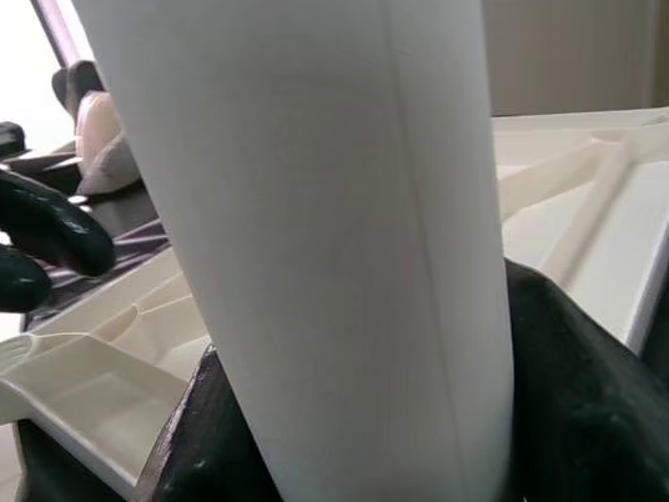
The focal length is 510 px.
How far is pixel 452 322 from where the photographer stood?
5.4 cm

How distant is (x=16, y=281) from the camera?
0.171 m

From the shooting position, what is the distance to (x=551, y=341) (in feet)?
0.202

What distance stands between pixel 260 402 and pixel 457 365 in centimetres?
2.2

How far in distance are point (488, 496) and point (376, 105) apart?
0.158ft

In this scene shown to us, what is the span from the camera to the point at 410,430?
0.179 ft

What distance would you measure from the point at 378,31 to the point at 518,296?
1.57 inches

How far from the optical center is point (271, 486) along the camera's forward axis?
6.1 centimetres

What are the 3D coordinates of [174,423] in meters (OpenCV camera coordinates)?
(-0.021, 0.022, 0.065)

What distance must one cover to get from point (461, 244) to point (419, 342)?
0.012m

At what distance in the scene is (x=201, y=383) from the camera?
0.224 feet

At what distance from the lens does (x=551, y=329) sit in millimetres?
63

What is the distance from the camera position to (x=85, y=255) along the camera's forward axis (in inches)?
8.91

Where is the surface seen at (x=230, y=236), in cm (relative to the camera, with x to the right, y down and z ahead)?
(-1.1, -0.1, 5.3)

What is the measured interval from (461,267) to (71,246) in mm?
217

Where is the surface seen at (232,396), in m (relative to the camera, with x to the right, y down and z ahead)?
(-0.013, 0.018, 0.063)

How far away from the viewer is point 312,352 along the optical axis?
5.2cm
